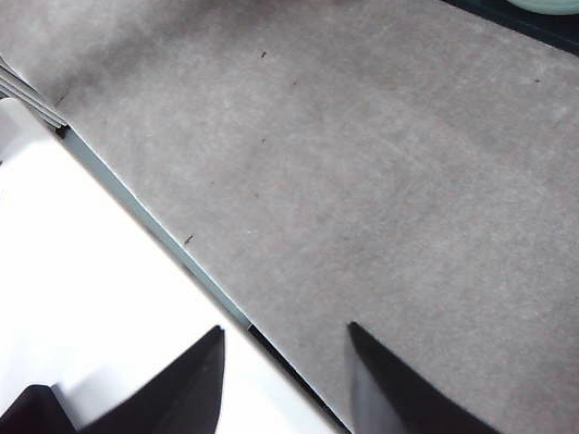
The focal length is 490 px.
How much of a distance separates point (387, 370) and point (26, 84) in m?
0.52

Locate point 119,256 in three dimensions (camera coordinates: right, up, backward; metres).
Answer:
(-0.130, -0.030, -0.372)

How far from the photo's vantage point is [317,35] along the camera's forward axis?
373 millimetres

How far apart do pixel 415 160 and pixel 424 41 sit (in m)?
0.09

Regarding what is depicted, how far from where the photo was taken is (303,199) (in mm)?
329

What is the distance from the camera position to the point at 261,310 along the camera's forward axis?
0.31 meters

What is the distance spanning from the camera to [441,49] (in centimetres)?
32.9

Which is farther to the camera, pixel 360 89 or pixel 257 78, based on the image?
pixel 257 78

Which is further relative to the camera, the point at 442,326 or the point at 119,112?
the point at 119,112

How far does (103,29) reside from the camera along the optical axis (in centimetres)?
47.6

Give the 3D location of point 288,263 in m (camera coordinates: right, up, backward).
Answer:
(0.000, -0.030, -0.317)

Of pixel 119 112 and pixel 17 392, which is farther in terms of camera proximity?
pixel 119 112

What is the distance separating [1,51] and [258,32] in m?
0.32

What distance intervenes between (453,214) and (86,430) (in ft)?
0.82

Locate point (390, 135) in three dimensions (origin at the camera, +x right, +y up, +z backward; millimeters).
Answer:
(65, 53, -320)

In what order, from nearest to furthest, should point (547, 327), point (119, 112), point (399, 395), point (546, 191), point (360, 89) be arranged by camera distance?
point (399, 395), point (547, 327), point (546, 191), point (360, 89), point (119, 112)

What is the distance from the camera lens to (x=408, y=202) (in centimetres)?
30.0

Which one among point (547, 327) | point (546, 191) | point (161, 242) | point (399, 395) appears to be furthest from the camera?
point (161, 242)

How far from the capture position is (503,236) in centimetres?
27.4

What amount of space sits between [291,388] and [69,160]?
0.935 feet

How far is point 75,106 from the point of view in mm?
453

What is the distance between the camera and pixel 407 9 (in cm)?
35.0

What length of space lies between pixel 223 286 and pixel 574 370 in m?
0.20
